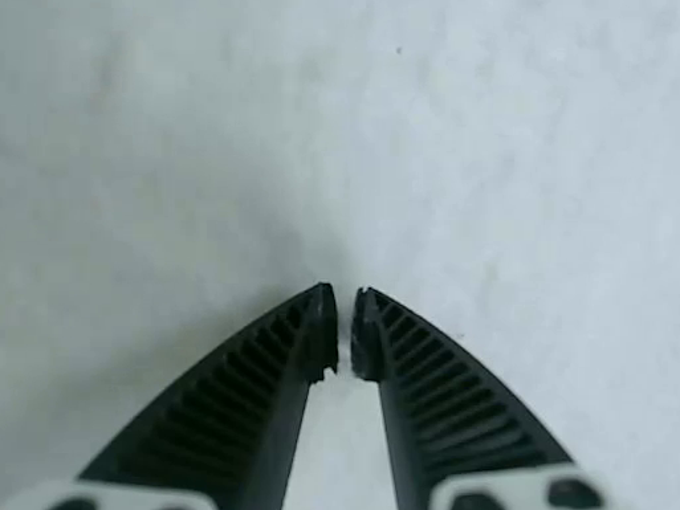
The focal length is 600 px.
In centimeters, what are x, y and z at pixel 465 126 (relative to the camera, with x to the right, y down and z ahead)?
(3.1, -3.2, 14.6)

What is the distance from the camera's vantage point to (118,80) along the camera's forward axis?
12.1 cm

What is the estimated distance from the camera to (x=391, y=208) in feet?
0.471

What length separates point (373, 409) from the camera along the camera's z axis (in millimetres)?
156

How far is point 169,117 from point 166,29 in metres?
0.017

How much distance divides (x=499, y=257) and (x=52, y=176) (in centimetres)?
10.4

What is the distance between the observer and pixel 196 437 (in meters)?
0.090

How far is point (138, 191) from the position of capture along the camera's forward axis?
128 millimetres

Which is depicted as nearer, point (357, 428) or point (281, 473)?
point (281, 473)

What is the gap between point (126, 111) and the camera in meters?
0.122

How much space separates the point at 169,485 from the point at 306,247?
0.224ft

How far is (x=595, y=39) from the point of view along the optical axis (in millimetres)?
153

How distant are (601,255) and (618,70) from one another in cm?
4.9

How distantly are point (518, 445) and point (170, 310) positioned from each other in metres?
0.082

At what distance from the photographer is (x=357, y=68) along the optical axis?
5.38 inches

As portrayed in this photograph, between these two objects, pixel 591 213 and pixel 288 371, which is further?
pixel 591 213

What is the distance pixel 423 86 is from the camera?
0.467 ft

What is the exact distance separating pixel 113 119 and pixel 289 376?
0.063 meters

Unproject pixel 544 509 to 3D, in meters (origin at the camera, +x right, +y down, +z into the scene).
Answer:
(0.025, 0.031, 0.074)

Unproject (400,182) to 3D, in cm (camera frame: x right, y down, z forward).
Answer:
(1.5, -1.8, 14.3)

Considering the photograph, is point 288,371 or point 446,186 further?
point 446,186
